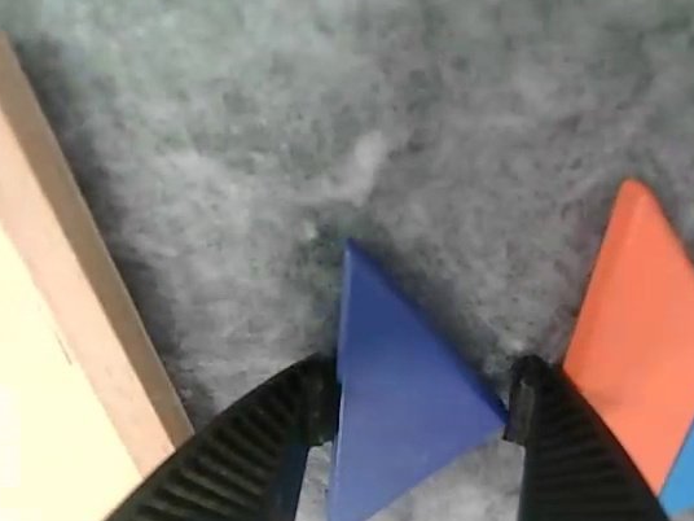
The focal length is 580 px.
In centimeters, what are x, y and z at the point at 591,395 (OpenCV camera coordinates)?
(4.6, 2.6, 10.7)

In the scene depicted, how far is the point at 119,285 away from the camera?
0.347 feet

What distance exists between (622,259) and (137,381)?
0.086 m

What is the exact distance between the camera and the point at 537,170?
0.093 m

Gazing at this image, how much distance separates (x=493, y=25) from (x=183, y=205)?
0.185 feet

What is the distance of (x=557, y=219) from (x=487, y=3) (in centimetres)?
3.6

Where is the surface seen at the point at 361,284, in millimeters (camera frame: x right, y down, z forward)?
(3, 4, 100)

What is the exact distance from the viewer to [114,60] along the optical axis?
9.0 centimetres

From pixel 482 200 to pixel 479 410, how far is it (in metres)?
0.042

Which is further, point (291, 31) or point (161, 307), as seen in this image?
point (161, 307)

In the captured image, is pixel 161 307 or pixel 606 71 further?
pixel 161 307

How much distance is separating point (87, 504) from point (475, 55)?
0.123m

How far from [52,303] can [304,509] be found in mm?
69

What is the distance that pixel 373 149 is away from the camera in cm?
9.3

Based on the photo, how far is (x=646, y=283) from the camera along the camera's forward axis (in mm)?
97

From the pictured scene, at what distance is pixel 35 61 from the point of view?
0.299 ft

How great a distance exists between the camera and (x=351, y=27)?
0.086 metres

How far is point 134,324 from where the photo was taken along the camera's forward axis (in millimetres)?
108

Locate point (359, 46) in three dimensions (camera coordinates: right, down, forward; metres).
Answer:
(0.002, -0.031, 0.087)

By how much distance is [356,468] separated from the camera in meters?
0.118
